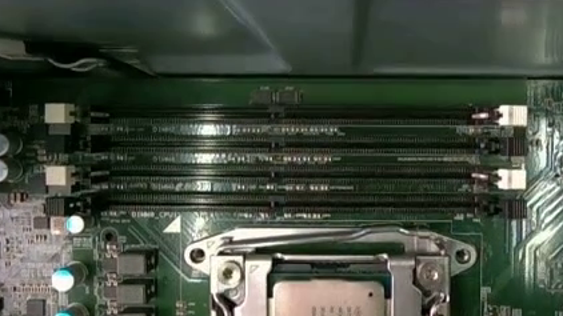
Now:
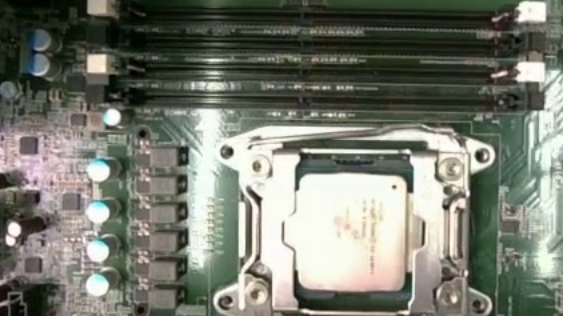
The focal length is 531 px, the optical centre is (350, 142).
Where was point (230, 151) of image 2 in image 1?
[200, 254]
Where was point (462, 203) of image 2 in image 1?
[442, 308]
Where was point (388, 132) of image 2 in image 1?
[365, 236]
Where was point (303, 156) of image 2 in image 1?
[276, 261]
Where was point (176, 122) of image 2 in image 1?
[144, 224]
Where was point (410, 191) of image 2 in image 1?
[387, 297]
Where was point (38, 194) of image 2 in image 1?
[0, 300]
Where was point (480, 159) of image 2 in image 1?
[461, 260]
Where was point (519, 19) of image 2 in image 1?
[500, 121]
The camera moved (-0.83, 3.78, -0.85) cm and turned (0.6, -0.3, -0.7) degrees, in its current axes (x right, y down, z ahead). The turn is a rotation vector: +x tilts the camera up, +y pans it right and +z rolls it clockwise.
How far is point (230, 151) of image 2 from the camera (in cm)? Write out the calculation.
Match in image 1: (200, 254)
Lens distortion: small
Corrected for the turn = (200, 254) rotated by (-0.6, 0.3, 0.7) degrees = (201, 258)
Disparity in y = 258 - 151 = 107 px
Pixels from centre = 258 - 142 = 116 px
Depth = (focal length * move down - pixels from centre * move ahead) / disparity = (531 * 3.78 - 116 * (-0.85)) / 107 = (2007.18 - (-98.6)) / 107 = 2105.78 / 107 = 19.7 cm
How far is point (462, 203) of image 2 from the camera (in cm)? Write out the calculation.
Match in image 1: (442, 308)
Lens distortion: small
Corrected for the turn = (442, 308) rotated by (-0.6, 0.3, 0.7) degrees = (443, 315)
Disparity in y = 315 - 203 = 112 px
Pixels from centre = 315 - 142 = 173 px
Depth = (focal length * move down - pixels from centre * move ahead) / disparity = (531 * 3.78 - 173 * (-0.85)) / 112 = (2007.18 - (-147.05)) / 112 = 2154.23 / 112 = 19.2 cm
